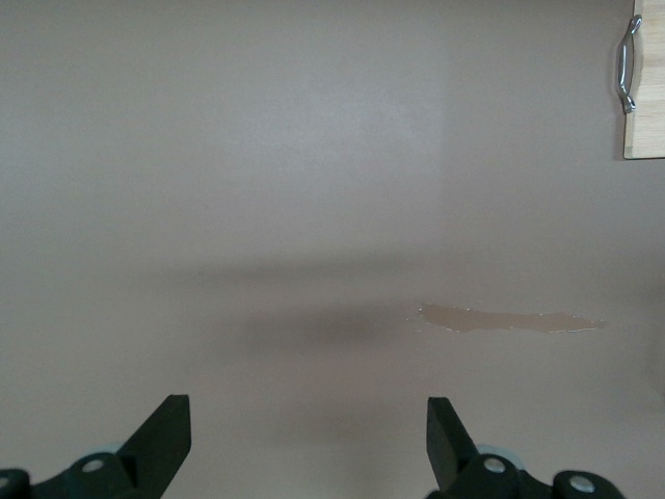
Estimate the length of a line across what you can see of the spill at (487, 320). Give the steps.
Actual size: about 26.6 cm
Edge pixels: (421, 316), (598, 328)
Apparent size = sqrt((598 - 421)^2 + (328 - 316)^2) = 177 px
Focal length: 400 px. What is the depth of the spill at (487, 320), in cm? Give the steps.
Depth = focal length * actual size / apparent size = 400 * 26.6 / 177 = 60.1 cm
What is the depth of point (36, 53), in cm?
49.8
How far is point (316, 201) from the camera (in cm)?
54.3
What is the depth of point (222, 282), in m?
0.558
